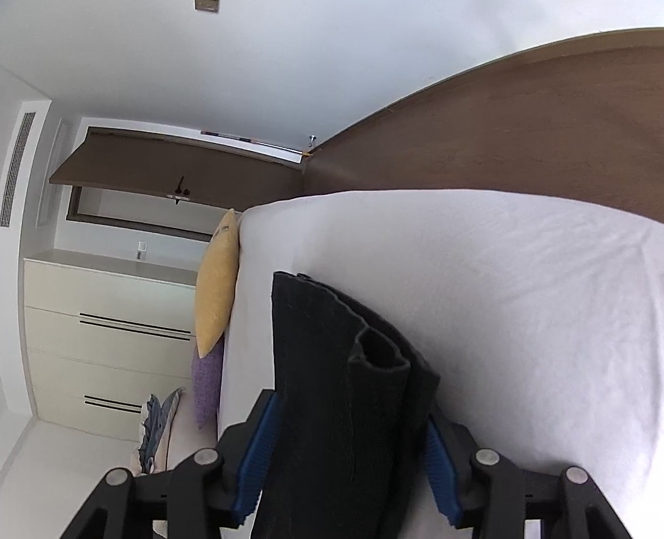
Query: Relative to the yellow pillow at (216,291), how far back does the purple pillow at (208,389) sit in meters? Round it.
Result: Estimated 0.2 m.
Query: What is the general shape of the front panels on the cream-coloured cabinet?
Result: Rectangular
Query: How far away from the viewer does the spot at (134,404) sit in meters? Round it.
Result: Estimated at 2.6 m.
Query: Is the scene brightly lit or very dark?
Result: Brightly lit
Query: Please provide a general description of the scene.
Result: The photograph shows a bedroom viewed at a tilted angle, with a gripper positioned around a folded dark cloth item on a bed with a pale sheet. A yellow pillow and a purple item lie near the edge of the bed. Beyond them are a brown door, a cream-coloured cabinet with dark handles, and white walls.
